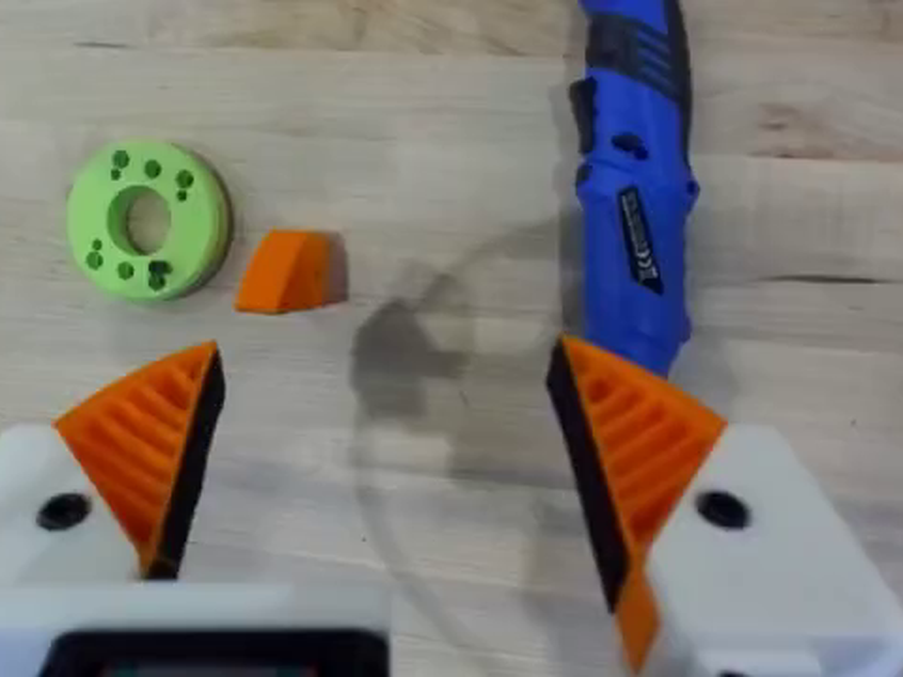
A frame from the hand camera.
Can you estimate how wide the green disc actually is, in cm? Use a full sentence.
The width across the green disc works out to 8.9 centimeters.

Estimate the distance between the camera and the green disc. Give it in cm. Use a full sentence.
The green disc sits 36.8 centimeters from the camera.

